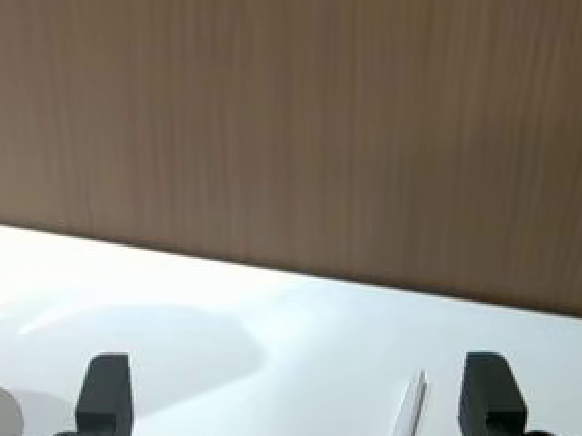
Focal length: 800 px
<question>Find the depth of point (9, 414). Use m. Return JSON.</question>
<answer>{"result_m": 0.36}</answer>
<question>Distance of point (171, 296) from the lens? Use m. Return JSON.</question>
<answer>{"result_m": 0.45}</answer>
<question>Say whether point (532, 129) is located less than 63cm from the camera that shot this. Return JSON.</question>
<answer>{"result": true}</answer>
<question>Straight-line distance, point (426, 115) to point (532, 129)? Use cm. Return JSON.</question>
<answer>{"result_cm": 5}</answer>
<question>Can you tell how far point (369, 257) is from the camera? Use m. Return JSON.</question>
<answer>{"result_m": 0.46}</answer>
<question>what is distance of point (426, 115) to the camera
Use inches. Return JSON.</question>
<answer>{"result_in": 16}</answer>
